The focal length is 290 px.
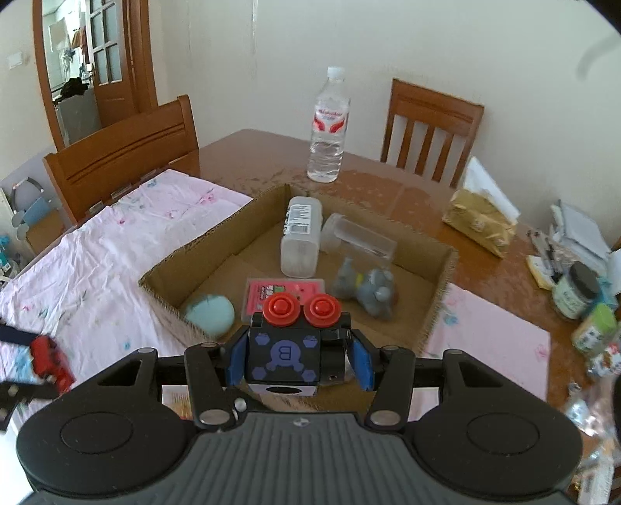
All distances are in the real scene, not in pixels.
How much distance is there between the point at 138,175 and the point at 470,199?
0.700 meters

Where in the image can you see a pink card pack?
(283,286)

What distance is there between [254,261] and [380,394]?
12.11 inches

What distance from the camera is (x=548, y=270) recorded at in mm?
378

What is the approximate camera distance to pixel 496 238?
1.303 ft

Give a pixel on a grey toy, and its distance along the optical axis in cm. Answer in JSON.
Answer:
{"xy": [369, 288], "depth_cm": 29.2}

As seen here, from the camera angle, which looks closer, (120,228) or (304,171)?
(120,228)

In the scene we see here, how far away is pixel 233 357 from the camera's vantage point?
0.102 meters

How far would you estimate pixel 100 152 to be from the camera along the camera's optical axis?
19.08 inches

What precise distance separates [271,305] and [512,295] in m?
0.407

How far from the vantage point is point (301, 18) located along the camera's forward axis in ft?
3.093

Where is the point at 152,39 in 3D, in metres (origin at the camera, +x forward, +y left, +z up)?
(1.284, 0.987, 1.517)

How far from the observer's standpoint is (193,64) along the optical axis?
136.2 cm

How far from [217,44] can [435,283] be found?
1647mm

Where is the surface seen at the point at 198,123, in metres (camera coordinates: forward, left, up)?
(1.645, 0.664, 0.931)

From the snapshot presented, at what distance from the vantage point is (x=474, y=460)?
0.037m

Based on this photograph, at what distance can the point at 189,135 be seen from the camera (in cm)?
63.3

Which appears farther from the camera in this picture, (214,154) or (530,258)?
(214,154)

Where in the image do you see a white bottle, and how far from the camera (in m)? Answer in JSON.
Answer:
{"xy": [301, 237], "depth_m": 0.303}

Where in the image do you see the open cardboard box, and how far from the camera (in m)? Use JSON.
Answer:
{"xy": [438, 295], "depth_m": 0.268}

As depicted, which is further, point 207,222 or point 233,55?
point 233,55

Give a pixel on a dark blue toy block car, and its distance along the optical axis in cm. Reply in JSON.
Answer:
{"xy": [285, 356], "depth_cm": 12.0}
